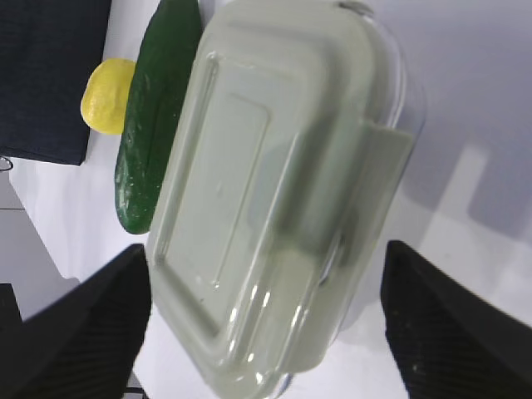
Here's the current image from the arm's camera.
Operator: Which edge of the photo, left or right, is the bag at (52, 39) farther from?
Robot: right
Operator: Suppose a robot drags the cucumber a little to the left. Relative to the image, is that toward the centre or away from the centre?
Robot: away from the centre
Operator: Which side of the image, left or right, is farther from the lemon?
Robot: right
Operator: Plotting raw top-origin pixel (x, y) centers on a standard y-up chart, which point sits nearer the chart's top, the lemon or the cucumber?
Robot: the lemon
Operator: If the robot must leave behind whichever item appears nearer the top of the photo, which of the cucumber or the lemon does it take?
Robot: the lemon
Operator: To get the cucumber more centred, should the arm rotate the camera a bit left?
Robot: yes
